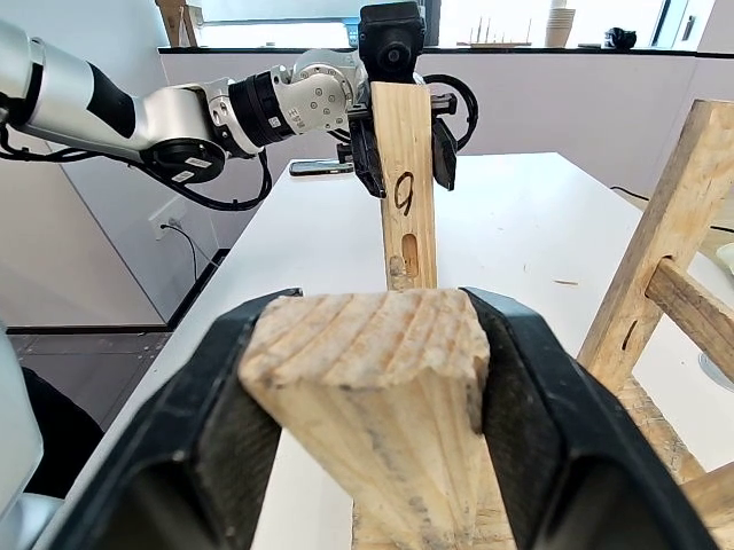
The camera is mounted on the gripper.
Input: Distance from the point at (203,160) to the point at (623,266)? Measure in cm. No need to be exact. Leave out the unit.
Output: 37
Input: Distance from the point at (634,241) to the point at (366,116)? Measure in cm. No need to be exact. Leave out the unit.
Output: 18
Input: Distance from the point at (276,327) to the point at (422,116)? Measure in cm. No need to be exact. Leave out the unit.
Output: 21
Input: Guess how far the point at (203,160) is from the lens. Measure in cm. No need to be exact. Leave out the unit.
Output: 35
Input: Is the point at (259,332) nearer to the point the photo was taken from than the point at (366,116)?
Output: Yes
Input: Which one is closer to the lens, the point at (276,327) or the point at (634,241), in this image?
Output: point at (276,327)
Input: which one closer to camera, the point at (623,266) or the point at (422,116)?
Output: point at (623,266)
